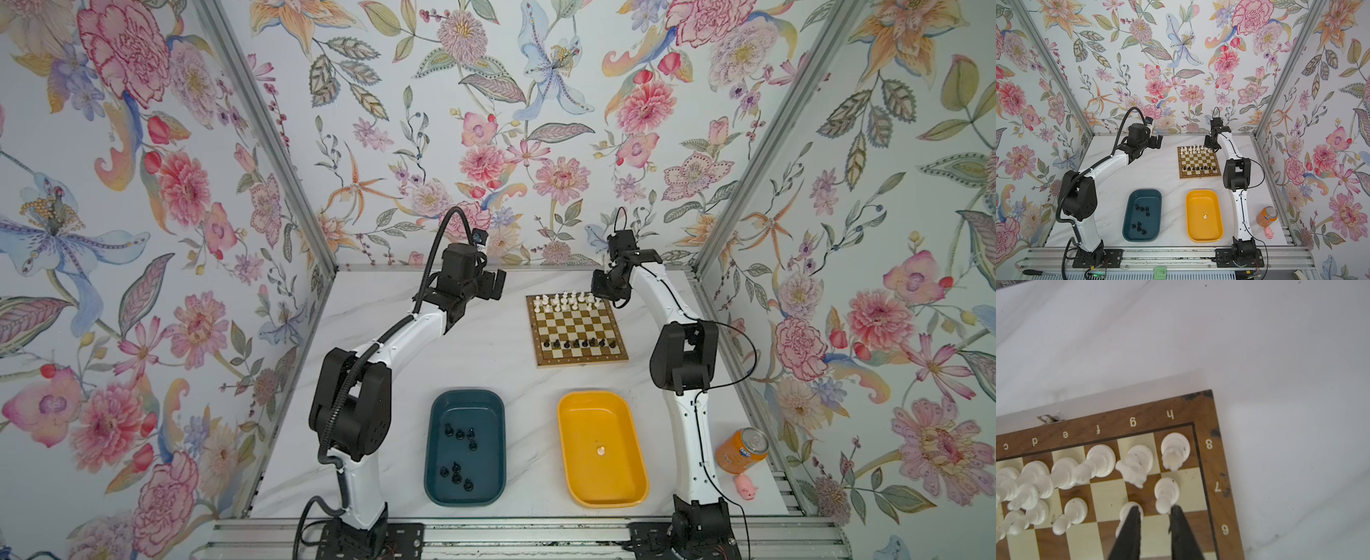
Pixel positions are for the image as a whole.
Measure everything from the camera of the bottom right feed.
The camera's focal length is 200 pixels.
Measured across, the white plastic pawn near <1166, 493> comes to 0.6 inches.
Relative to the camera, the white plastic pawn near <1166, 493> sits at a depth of 5.0 inches.
